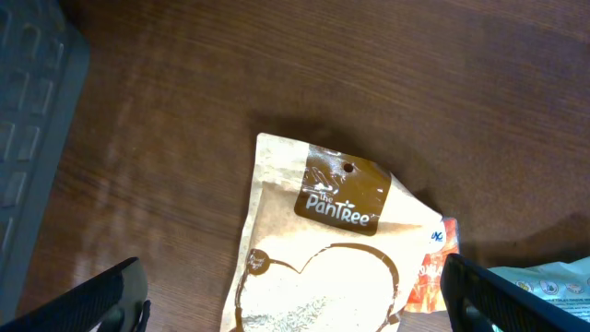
**How much approach distance remains between the fingertips and the brown snack bag at pixel x=338, y=226? Report lengths in cm. Leave out the unit.**
12.9

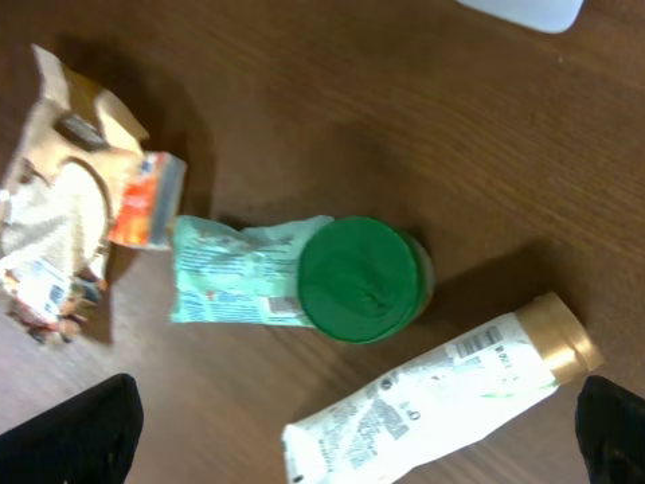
**How much approach distance remains between the fingertips and the ribbed green lid? Report lengths in cm. Leave out the unit.**
12.5

